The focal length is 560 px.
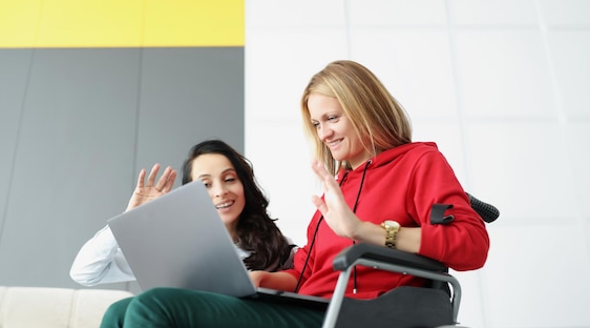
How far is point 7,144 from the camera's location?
9.24ft

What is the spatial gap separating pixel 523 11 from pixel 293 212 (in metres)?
1.83

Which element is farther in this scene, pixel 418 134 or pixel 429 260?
pixel 418 134

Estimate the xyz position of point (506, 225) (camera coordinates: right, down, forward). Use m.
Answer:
(1.07, 0.31, 2.83)

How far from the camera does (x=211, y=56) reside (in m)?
3.05

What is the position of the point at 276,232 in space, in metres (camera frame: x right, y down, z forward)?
(-0.07, 0.25, 2.04)

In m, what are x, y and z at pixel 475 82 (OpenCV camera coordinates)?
(0.99, -0.45, 3.09)

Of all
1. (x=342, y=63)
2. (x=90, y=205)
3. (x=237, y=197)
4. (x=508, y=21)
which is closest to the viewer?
(x=342, y=63)

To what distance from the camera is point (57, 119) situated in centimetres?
288

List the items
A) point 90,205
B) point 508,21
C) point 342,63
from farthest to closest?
1. point 508,21
2. point 90,205
3. point 342,63

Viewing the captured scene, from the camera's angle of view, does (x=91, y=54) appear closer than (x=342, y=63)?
No

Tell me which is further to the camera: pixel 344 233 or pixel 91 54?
pixel 91 54

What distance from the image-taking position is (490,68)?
3.13 meters

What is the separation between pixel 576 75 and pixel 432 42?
836mm

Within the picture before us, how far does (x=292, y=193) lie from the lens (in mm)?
2789

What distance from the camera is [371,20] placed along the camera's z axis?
10.4ft

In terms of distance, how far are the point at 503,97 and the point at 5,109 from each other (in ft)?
8.71

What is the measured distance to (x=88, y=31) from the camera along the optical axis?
305 cm

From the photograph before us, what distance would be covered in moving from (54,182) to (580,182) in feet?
8.85

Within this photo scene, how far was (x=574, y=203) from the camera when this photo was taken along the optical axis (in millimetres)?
2903

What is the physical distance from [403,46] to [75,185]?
74.8 inches

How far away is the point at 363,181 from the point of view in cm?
150

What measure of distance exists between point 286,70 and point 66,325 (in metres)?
1.65
